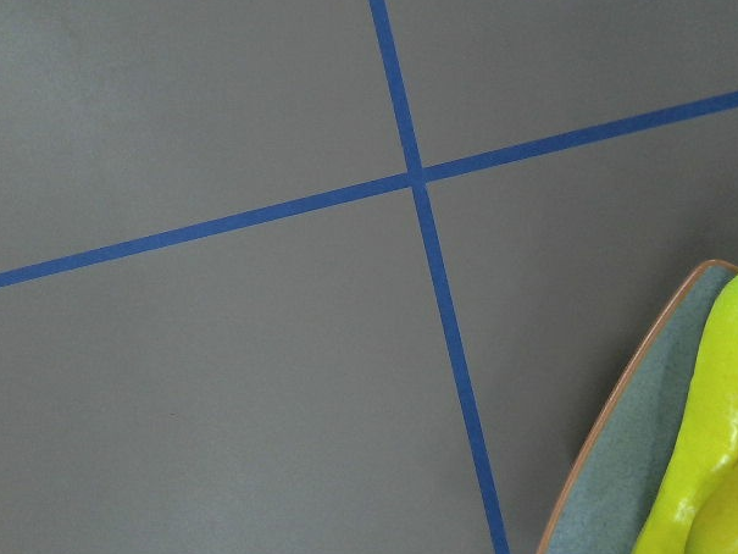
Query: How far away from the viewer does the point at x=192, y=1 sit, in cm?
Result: 39 centimetres
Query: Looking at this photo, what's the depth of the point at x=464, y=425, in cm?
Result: 39 centimetres
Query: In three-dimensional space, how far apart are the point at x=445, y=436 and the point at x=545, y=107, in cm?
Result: 23 centimetres
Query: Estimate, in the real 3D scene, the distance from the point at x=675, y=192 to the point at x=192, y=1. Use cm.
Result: 35 centimetres
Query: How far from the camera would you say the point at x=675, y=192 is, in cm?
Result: 37 centimetres
